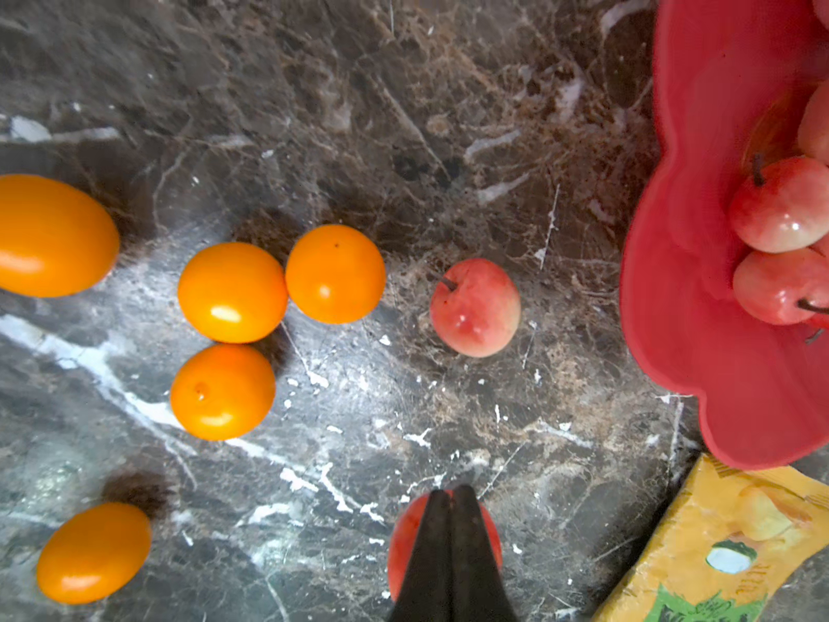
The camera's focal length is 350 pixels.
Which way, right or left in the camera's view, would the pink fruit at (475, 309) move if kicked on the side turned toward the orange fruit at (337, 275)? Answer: right
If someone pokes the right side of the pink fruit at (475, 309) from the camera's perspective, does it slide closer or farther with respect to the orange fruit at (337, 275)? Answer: closer
